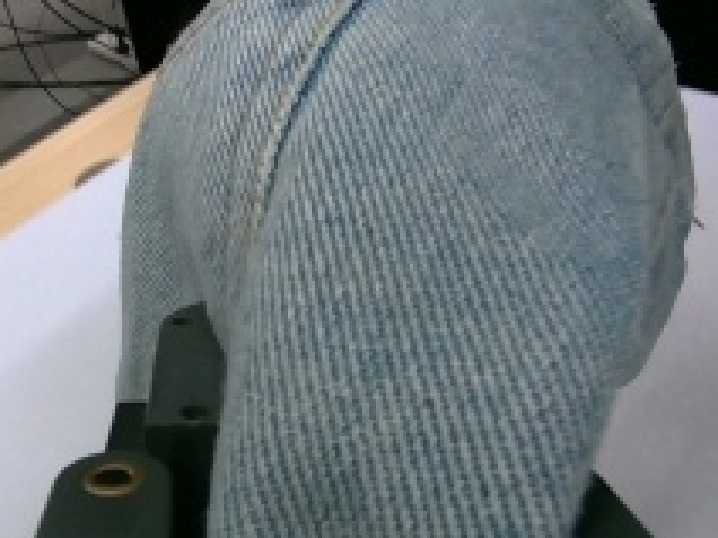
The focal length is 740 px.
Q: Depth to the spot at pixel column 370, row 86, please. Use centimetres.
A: 7.7cm
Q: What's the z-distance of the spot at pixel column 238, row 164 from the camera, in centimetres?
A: 8.1cm
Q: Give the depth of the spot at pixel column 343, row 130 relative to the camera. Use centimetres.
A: 7.4cm
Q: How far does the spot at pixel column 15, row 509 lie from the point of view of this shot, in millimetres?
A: 301mm
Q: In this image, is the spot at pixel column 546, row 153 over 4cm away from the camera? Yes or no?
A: yes
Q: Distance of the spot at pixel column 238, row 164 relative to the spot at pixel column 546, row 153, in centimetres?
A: 3.1cm
